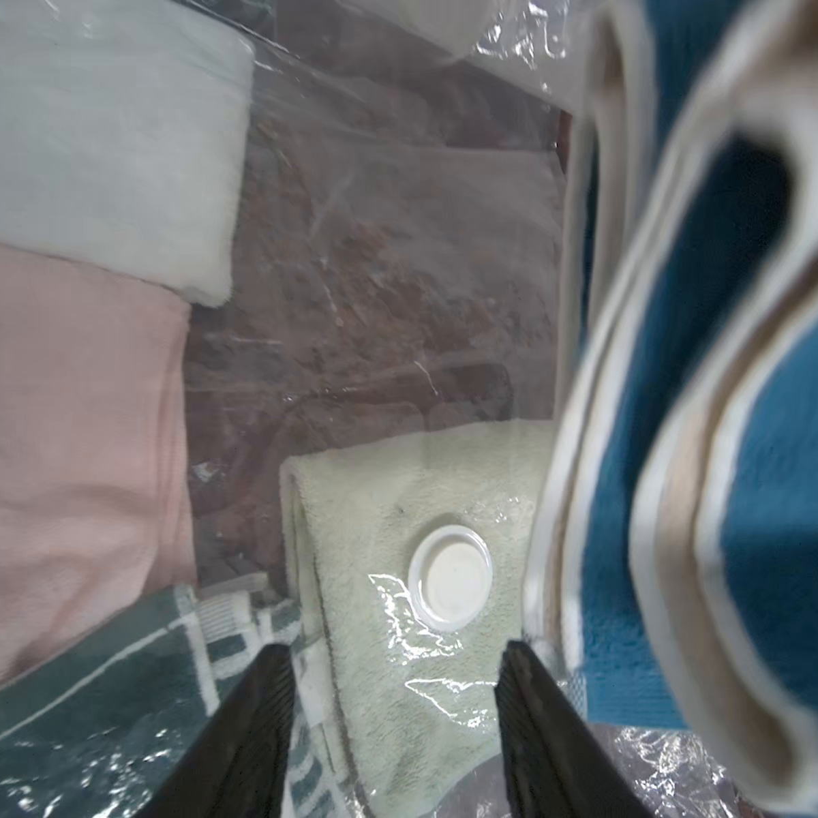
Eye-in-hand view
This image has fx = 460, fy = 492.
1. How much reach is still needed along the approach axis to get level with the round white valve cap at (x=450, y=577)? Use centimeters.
13.9
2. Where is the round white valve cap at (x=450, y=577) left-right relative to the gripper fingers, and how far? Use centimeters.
right: 3.3
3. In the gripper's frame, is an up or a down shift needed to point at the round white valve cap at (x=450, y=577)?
down
